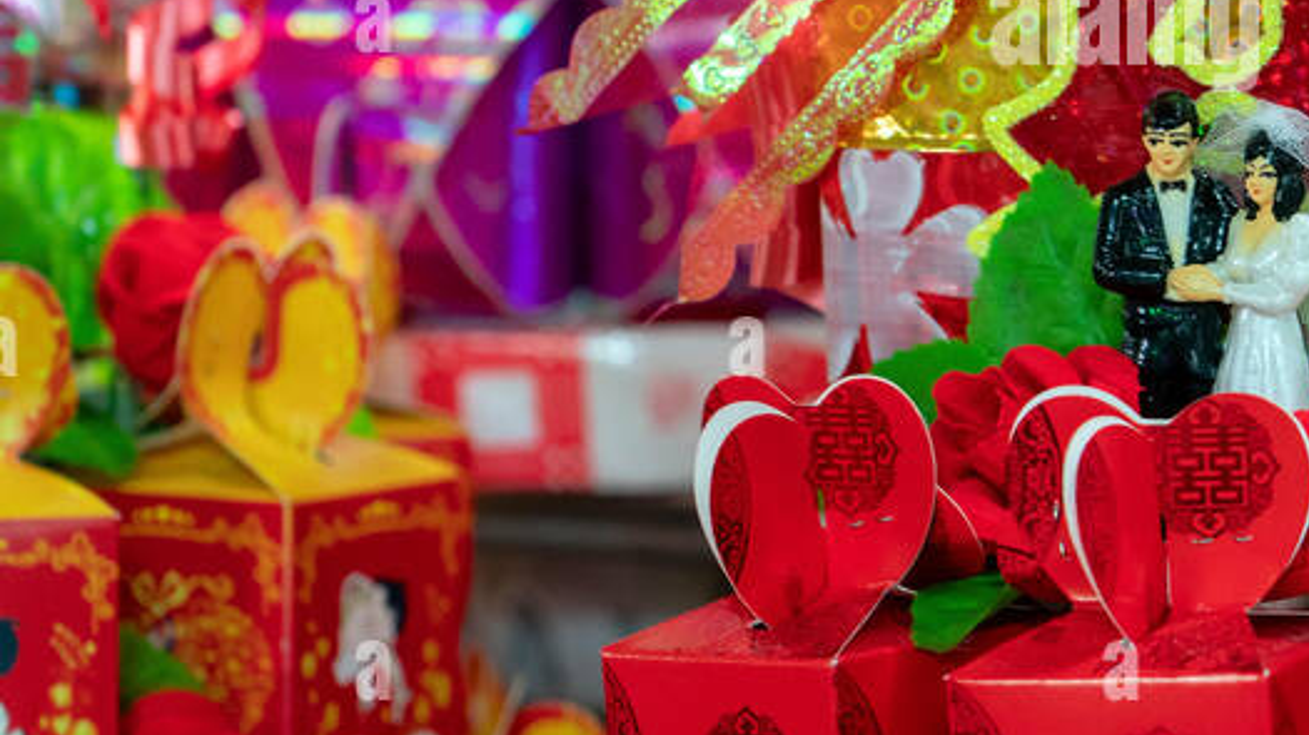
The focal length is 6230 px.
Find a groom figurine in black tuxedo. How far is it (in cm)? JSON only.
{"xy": [1155, 250], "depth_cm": 99.5}
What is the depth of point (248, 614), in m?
1.13
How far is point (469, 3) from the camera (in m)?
1.37
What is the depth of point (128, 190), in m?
1.19
